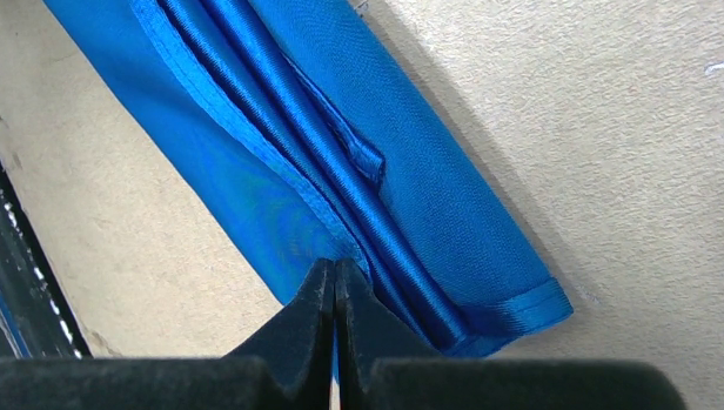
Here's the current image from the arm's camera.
**Question:** Say the depth of the surface at [329, 229]. No need to be exact.
**Answer:** The surface at [329, 229] is at a depth of 14 centimeters.

**Question:** At what distance from the camera does the surface at [511, 94] appear? No need to be exact.
**Answer:** The depth of the surface at [511, 94] is 12 centimeters.

**Question:** What depth would a depth sensor at the camera report for the surface at [408, 140]? No need to be exact.
**Answer:** The range from the camera to the surface at [408, 140] is 13 centimeters.

